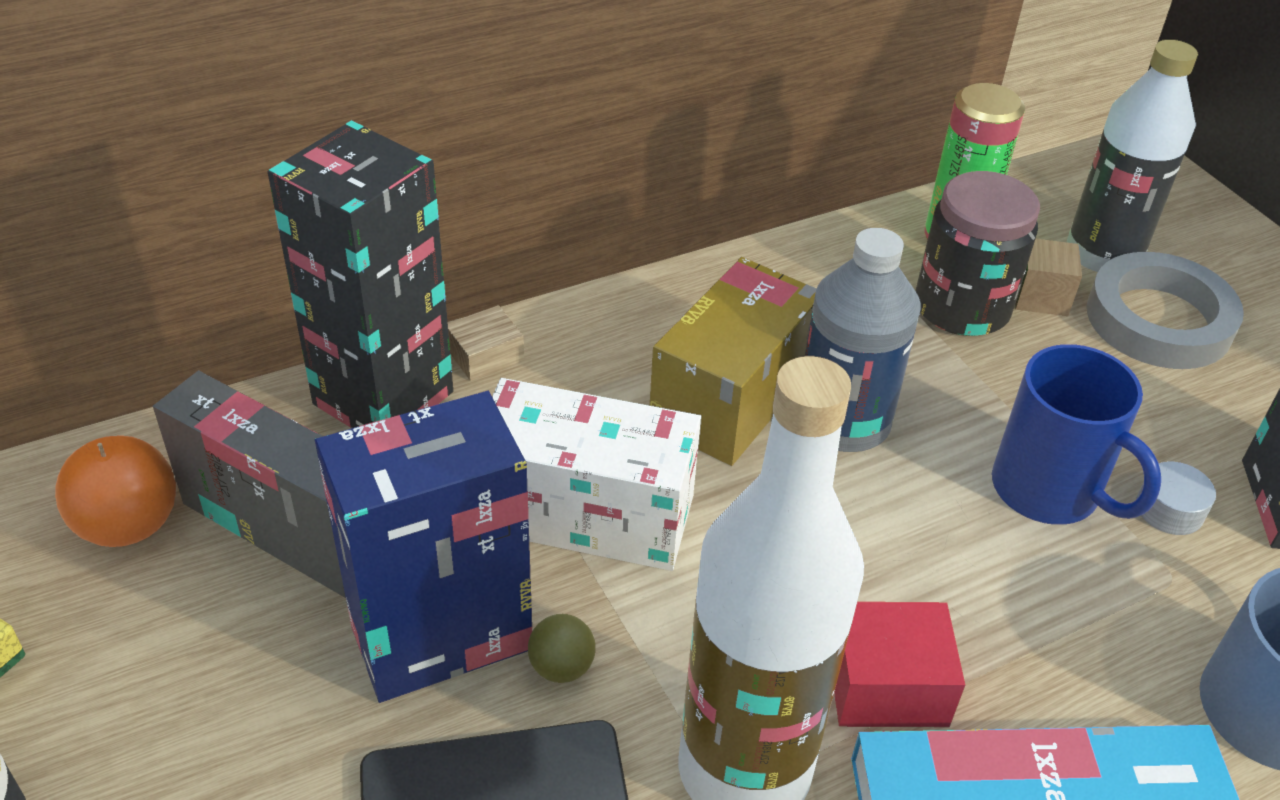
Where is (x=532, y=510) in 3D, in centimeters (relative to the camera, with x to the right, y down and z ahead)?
(-6.8, 7.0, 83.4)

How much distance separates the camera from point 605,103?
120.4cm

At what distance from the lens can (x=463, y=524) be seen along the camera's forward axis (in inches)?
27.26

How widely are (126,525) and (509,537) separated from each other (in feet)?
0.853

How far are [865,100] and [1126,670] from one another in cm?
72.6

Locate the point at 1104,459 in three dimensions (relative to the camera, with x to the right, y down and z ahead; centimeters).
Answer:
(29.6, 3.8, 84.4)

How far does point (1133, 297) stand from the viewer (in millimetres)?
1057

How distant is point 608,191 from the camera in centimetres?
127.5

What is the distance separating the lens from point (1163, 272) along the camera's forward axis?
1052mm

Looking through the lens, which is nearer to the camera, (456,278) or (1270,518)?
(1270,518)

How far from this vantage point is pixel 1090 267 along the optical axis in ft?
3.542

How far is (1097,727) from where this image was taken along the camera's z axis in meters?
0.742

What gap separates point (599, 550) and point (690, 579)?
2.40 inches

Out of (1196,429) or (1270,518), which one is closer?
(1270,518)

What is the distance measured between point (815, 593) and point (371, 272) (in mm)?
368

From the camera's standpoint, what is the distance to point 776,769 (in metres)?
0.681

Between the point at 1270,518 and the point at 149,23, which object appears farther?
the point at 149,23
